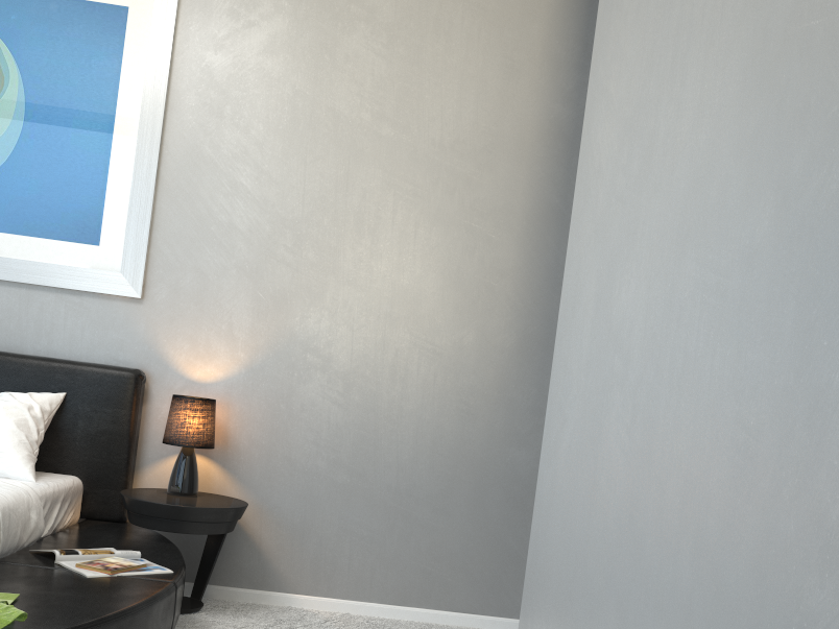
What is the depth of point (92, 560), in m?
3.012
